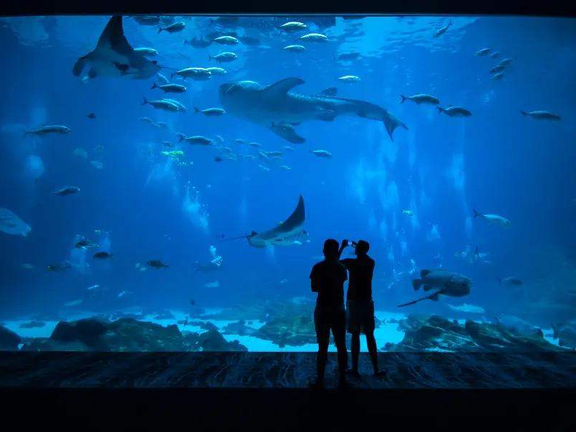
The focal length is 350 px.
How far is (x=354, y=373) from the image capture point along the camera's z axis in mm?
3827

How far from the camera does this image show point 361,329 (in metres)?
3.79

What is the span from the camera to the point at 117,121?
37.4 m

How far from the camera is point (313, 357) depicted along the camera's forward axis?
4.47 m

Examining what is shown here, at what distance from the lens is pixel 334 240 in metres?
3.44

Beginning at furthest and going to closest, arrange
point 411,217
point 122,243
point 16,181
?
point 411,217
point 122,243
point 16,181

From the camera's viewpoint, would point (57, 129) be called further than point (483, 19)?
No

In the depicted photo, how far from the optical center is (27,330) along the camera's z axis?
16.2 m

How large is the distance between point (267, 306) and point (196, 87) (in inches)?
764

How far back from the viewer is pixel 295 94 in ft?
27.6

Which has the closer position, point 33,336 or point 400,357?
point 400,357

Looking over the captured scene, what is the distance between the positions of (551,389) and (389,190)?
73.5 metres

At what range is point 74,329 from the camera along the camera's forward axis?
322 inches

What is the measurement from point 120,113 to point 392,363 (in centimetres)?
3899

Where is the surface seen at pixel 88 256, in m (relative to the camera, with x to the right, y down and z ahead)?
(-18.77, 3.78, 32.51)

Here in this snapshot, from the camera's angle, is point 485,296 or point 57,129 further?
point 485,296

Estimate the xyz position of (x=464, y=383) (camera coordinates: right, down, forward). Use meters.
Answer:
(1.80, 1.71, 3.54)

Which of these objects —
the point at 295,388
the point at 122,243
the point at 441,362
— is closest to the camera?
the point at 295,388

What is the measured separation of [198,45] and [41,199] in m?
25.1

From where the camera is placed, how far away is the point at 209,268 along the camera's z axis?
17.4 meters

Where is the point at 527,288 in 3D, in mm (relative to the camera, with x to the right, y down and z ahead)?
(14227, 4321, 20577)

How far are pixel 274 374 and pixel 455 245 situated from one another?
156ft

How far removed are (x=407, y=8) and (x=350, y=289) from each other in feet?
12.2
